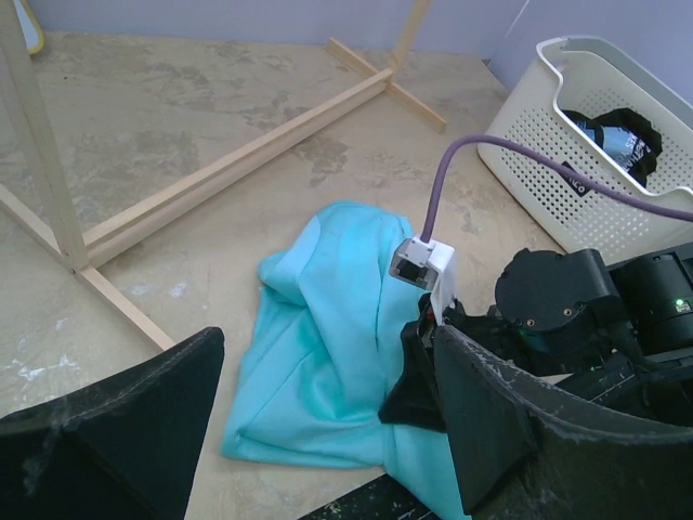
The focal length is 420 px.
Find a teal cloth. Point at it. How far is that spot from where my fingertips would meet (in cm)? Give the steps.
Where the fingertips would meet: at (328, 334), depth ≈ 14.8 cm
Teal cloth: at (321, 365), depth ≈ 40.2 cm
Forward = object depth − fingertip depth = 40.2 − 14.8 = 25.4 cm
Right of the fingertips ≈ -2.1 cm
Down from the fingertips ≈ 7.2 cm
Total distance = √(forward² + right² + down²) = √(25.4² + (-2.1)² + 7.2²) = 26.5 cm
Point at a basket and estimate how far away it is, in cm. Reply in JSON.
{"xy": [583, 75], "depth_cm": 76.9}
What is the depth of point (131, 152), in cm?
52.1
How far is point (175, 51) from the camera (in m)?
0.653
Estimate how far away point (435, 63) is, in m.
0.906
